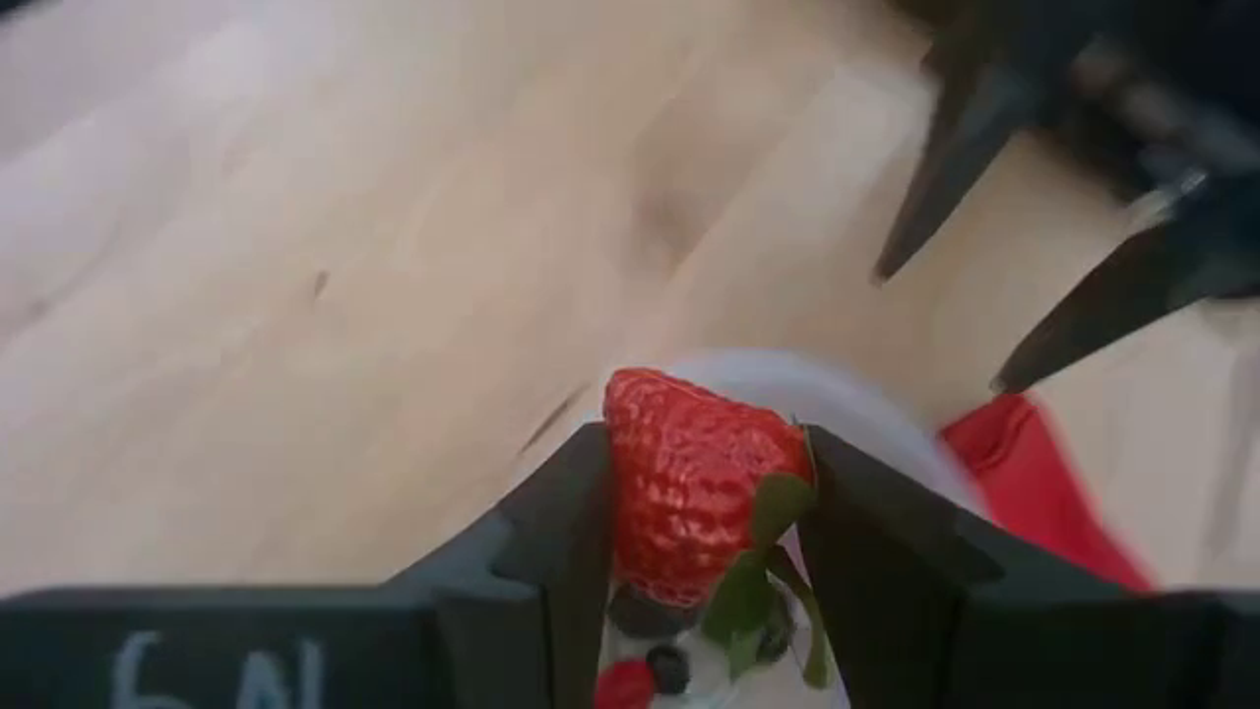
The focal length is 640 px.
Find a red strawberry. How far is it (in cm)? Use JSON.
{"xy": [701, 444], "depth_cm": 9.3}
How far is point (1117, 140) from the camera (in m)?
0.180
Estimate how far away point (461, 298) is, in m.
0.223
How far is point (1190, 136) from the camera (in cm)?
16.7
